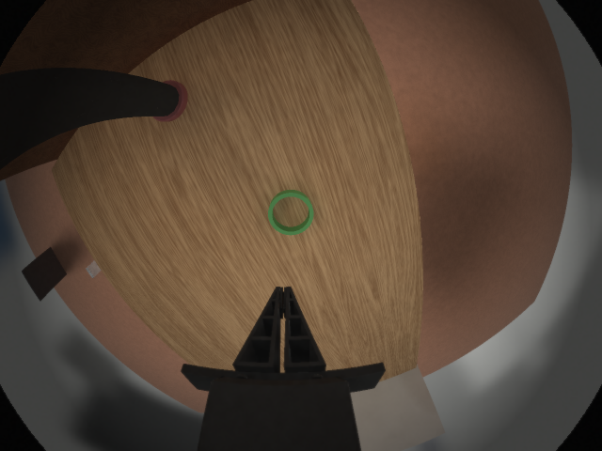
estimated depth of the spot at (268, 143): 38.7 centimetres.
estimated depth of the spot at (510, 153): 124.6 centimetres.
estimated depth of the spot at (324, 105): 36.1 centimetres.
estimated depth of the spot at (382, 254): 50.8 centimetres.
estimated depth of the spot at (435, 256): 165.1 centimetres.
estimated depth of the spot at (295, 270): 51.3 centimetres.
